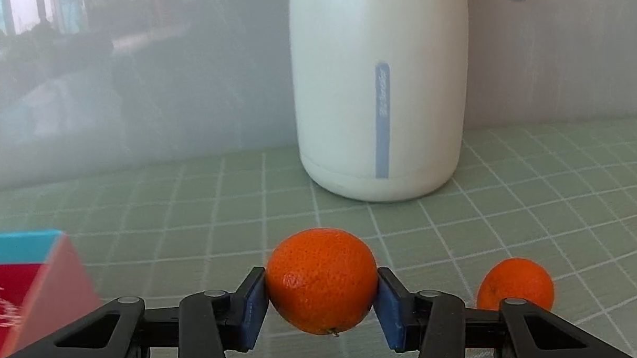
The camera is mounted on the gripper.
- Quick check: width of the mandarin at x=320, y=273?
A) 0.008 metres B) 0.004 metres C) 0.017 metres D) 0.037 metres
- D
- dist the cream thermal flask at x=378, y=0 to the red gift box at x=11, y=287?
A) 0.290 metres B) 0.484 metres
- A
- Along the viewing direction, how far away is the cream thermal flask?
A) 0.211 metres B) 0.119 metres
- A
